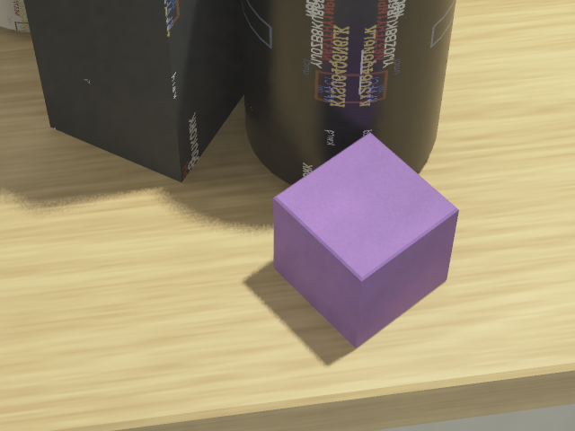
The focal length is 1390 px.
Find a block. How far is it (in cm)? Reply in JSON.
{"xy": [363, 238], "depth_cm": 46.6}
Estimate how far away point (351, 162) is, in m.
0.484
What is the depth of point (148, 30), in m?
0.471
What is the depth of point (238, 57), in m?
0.539
